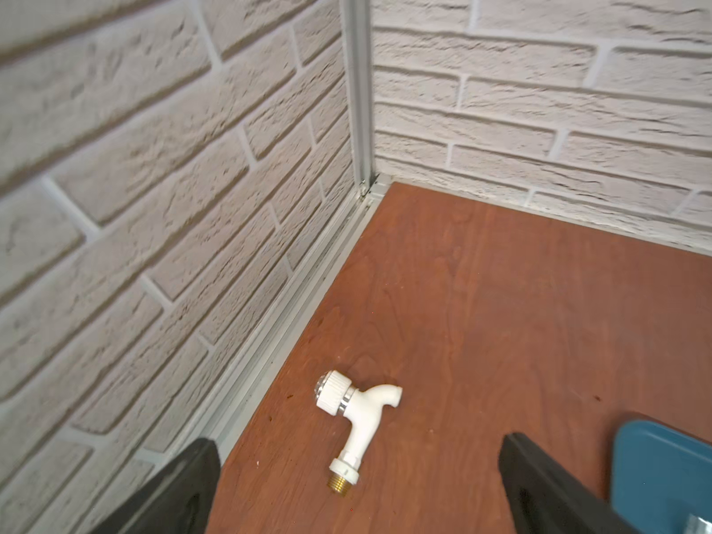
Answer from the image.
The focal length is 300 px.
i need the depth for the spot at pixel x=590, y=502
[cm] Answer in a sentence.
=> From the viewpoint of this photo, the spot at pixel x=590, y=502 is 6.2 centimetres away.
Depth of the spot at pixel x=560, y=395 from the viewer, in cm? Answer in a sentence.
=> The range from the camera to the spot at pixel x=560, y=395 is 31.4 centimetres.
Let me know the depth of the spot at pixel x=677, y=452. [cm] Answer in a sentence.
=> The camera sees the spot at pixel x=677, y=452 at a depth of 27.2 centimetres.
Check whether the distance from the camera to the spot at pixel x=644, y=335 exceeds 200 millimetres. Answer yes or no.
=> Yes.
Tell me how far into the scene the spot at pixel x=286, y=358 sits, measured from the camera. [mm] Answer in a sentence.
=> The z-distance from the camera to the spot at pixel x=286, y=358 is 364 millimetres.
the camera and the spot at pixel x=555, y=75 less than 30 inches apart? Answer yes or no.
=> Yes.
